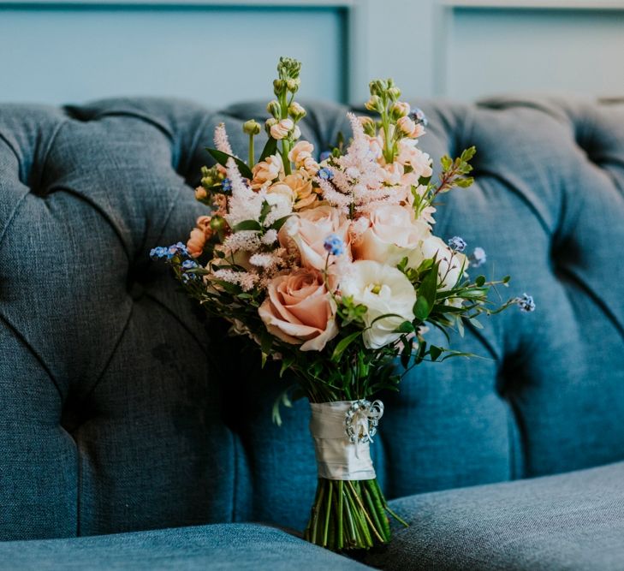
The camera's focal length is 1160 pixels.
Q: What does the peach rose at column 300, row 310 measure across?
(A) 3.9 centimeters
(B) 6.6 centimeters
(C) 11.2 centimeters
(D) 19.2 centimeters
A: (B)
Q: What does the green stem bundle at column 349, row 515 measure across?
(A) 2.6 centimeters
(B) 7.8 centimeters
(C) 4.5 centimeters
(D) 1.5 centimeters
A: (B)
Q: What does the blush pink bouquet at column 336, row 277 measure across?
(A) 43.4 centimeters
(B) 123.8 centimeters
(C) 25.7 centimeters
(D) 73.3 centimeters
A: (C)
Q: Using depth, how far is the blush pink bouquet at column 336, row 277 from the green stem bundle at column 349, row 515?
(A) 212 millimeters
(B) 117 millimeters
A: (A)
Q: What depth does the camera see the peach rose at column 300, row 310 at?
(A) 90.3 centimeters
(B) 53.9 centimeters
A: (A)
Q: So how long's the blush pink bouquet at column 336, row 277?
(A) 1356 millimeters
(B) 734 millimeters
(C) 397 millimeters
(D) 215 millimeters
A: (C)
